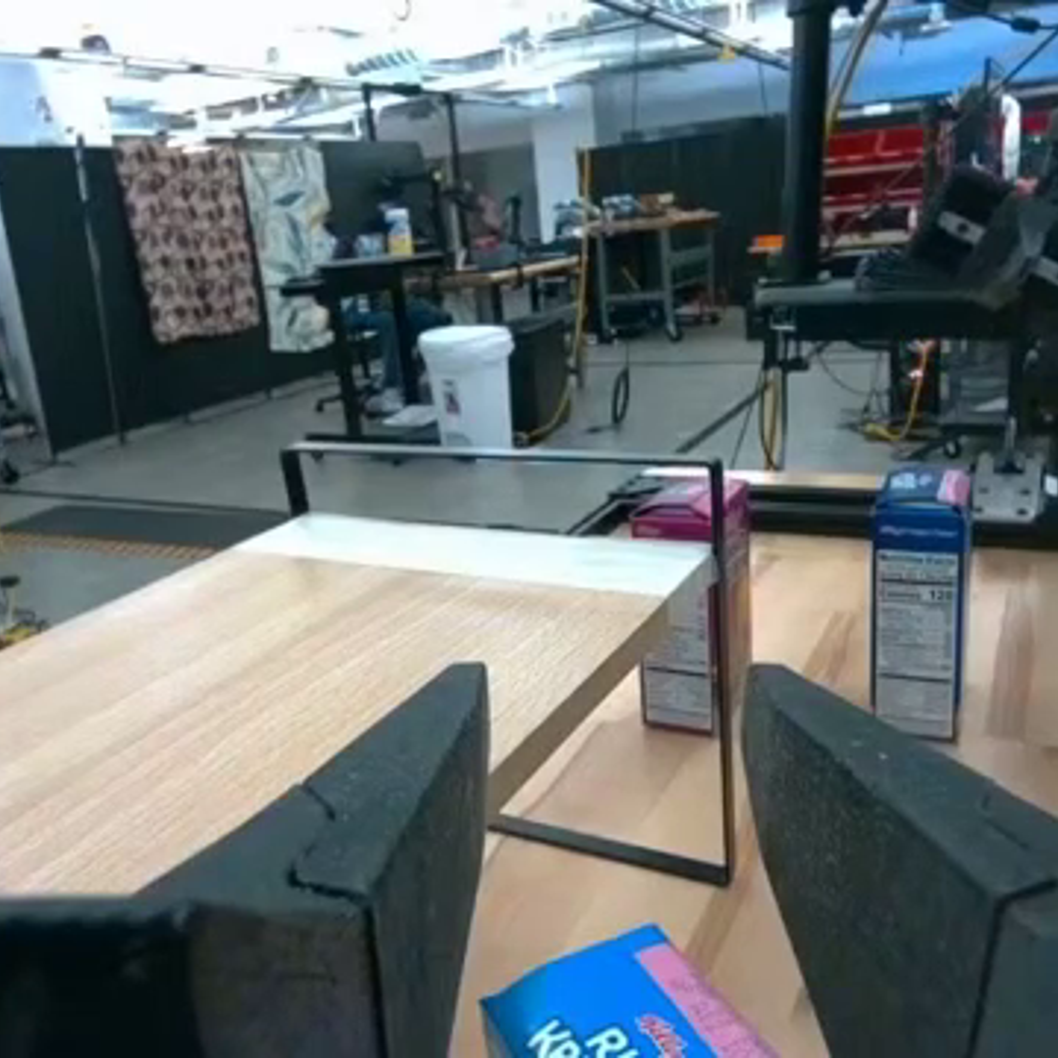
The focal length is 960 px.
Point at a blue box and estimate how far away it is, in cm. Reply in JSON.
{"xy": [924, 515], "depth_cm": 44.5}
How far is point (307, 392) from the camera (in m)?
5.875
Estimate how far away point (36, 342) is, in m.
4.832
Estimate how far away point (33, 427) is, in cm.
497.0
